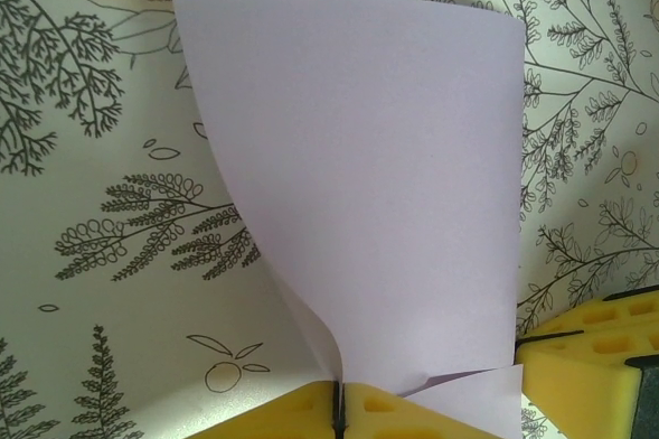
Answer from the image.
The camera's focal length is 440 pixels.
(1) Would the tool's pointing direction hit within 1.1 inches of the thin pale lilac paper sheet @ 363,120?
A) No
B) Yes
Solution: A
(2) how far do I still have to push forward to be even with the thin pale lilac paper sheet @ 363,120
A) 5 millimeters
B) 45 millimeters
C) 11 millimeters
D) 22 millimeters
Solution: B
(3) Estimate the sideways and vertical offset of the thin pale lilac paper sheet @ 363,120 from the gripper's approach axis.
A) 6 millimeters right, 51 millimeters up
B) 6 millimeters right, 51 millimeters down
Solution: A
